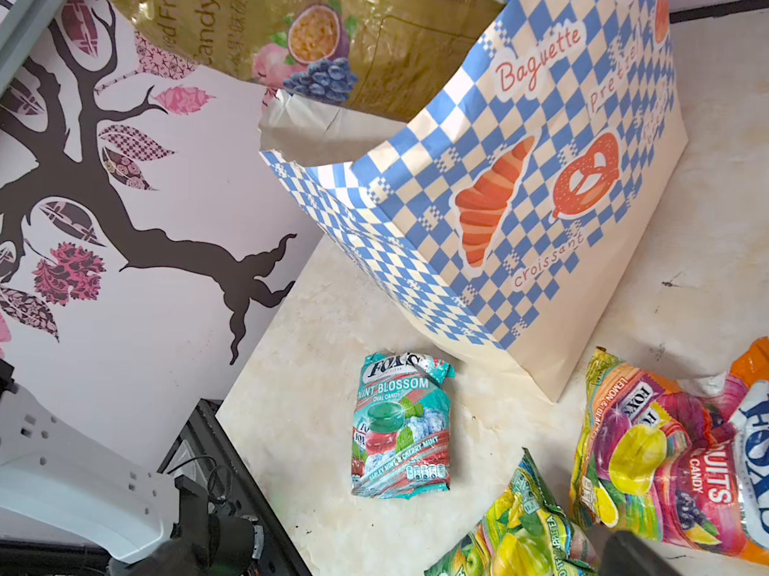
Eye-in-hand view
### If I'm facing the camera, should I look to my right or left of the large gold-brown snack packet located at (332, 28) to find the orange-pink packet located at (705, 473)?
left

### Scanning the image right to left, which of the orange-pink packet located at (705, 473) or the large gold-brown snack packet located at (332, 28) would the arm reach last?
the large gold-brown snack packet

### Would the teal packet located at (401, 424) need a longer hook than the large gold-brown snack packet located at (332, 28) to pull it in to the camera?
yes

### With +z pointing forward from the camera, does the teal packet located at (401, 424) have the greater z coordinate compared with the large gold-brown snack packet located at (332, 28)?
yes

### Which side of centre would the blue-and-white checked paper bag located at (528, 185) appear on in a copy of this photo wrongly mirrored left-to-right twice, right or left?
right

